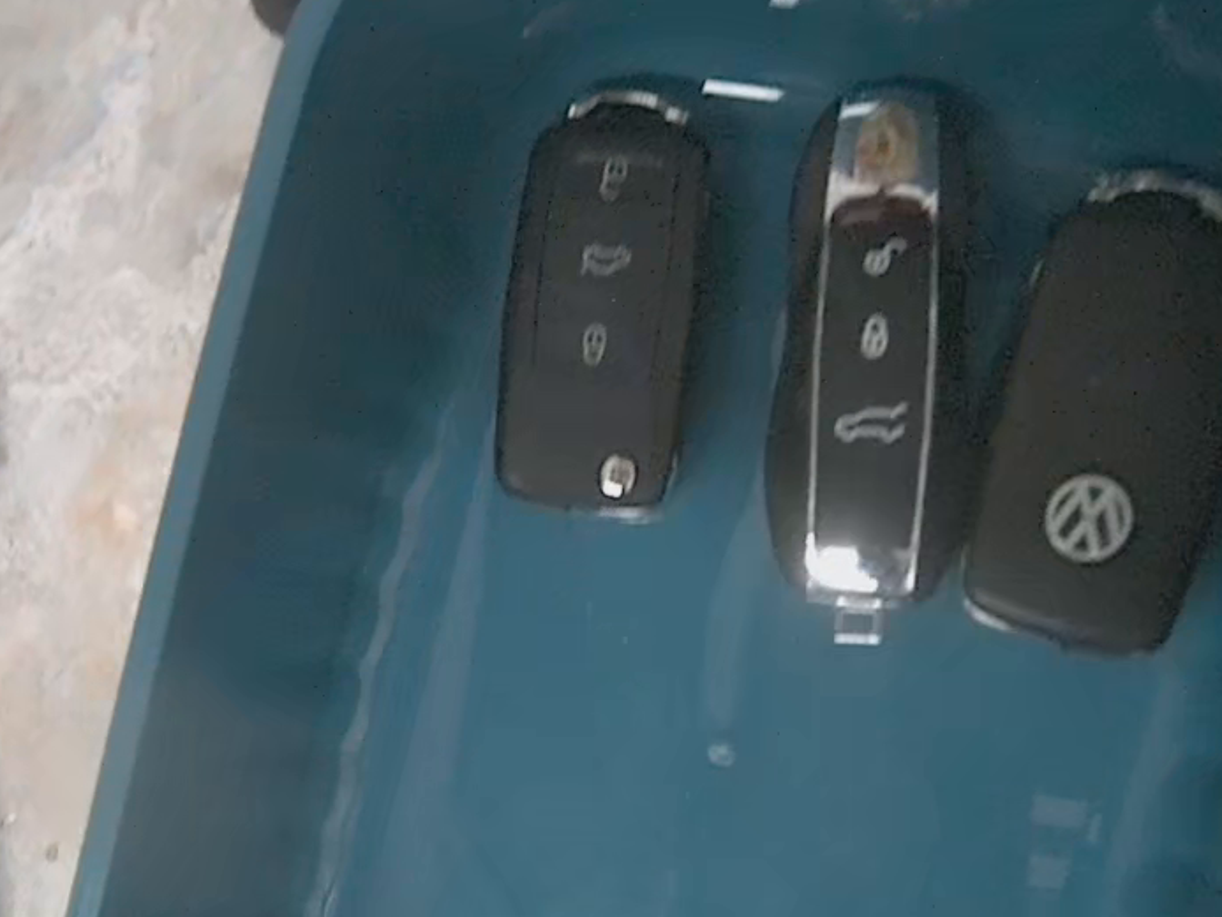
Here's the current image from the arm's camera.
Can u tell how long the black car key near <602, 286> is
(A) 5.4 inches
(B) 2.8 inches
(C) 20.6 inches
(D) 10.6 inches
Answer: B
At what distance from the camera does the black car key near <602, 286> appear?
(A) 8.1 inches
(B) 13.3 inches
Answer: A
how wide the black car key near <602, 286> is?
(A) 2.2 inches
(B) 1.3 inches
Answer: B
